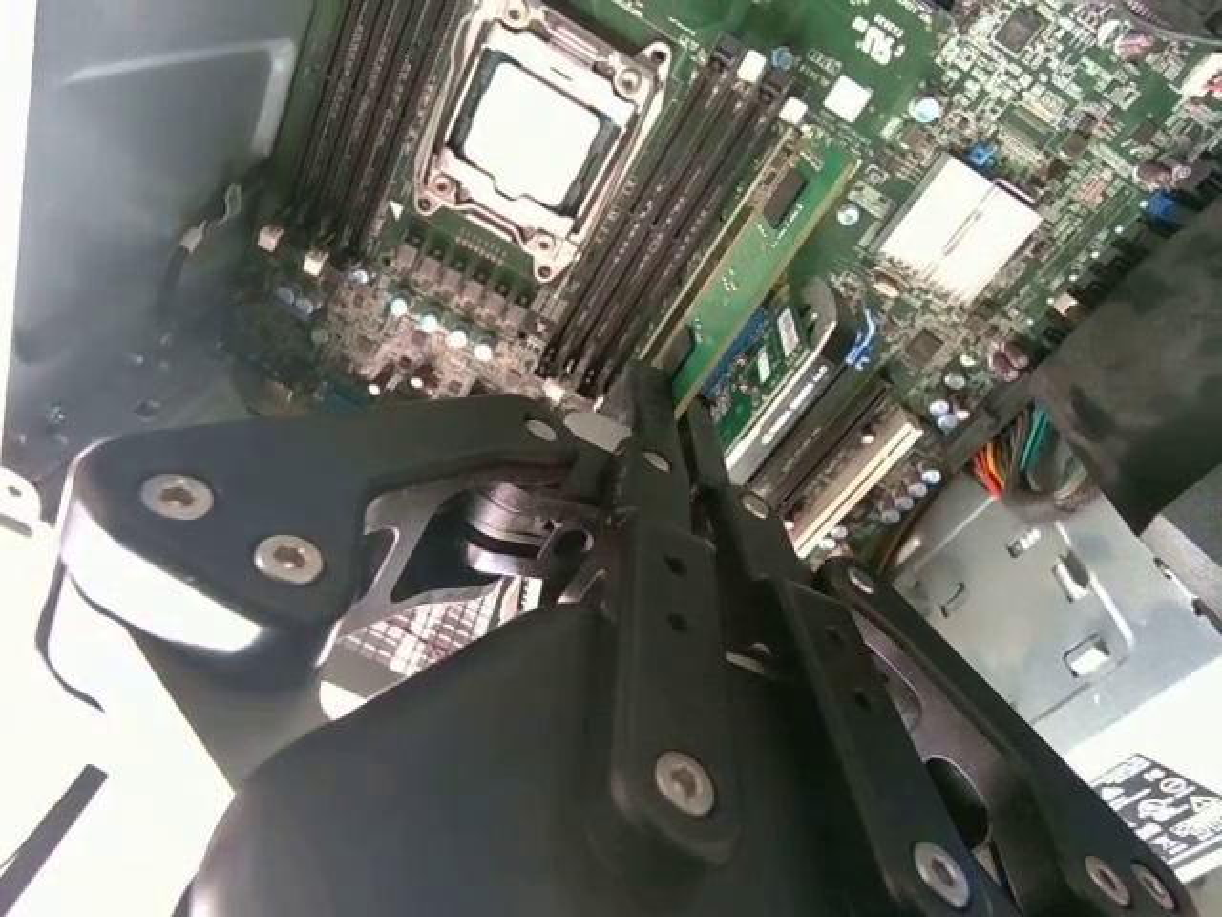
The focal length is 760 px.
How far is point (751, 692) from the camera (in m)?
0.093
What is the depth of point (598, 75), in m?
0.274
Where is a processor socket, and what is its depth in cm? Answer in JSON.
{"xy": [545, 113], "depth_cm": 28.0}
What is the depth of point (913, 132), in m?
0.274
